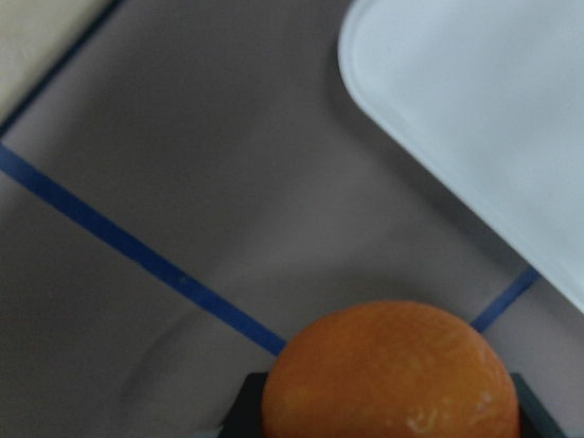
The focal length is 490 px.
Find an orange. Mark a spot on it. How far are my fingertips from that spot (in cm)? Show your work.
Where the fingertips would meet: pixel (380, 396), depth: about 16.0 cm
Orange: pixel (387, 387), depth: about 12.6 cm
Ahead = object depth - fingertip depth = 12.6 - 16.0 = -3.4 cm
Right of the fingertips: about -0.1 cm
Down from the fingertips: about -1.5 cm
Straight-line distance = sqrt(ahead^2 + right^2 + down^2) = sqrt((-3.4)^2 + (-0.1)^2 + (-1.5)^2) = 3.7 cm
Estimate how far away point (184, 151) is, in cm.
21.7
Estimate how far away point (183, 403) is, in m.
0.25
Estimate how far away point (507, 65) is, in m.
0.23
